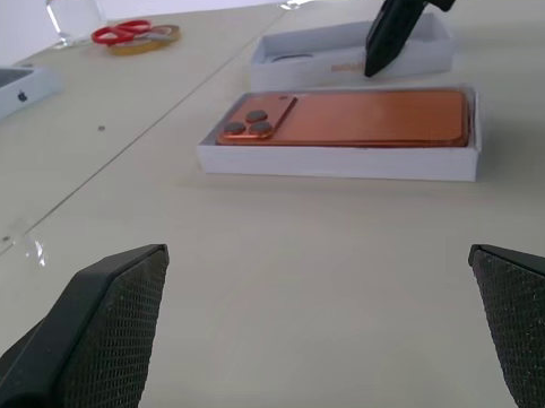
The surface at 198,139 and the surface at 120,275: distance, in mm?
284
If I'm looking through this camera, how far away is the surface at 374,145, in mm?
259
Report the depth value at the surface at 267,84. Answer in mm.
412
